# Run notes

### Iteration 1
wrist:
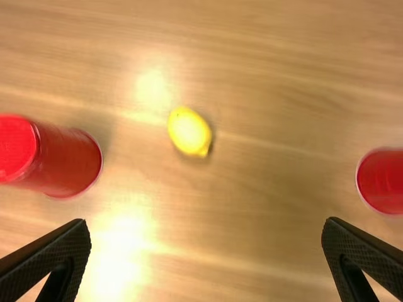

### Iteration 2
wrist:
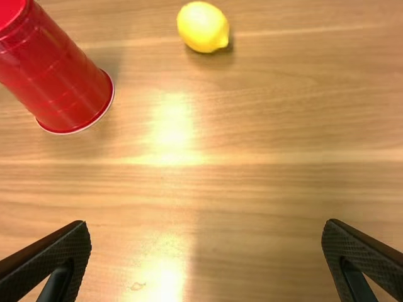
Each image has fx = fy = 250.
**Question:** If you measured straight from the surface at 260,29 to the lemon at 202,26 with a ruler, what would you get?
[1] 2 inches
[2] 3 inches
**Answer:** 2

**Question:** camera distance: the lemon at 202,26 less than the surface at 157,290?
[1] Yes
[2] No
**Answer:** 2

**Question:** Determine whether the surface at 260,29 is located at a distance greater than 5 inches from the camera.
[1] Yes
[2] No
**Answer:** 1

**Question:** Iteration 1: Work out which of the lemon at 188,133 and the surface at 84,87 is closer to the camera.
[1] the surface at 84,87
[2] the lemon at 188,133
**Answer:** 2

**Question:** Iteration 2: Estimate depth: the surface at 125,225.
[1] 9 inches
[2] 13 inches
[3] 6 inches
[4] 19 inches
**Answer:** 1

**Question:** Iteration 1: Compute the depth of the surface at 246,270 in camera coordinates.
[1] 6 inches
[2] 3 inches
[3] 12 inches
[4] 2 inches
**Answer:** 3

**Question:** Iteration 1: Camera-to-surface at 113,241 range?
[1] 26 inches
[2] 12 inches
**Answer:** 2

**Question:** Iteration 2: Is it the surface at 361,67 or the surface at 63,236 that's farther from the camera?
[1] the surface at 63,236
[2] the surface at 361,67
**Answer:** 2

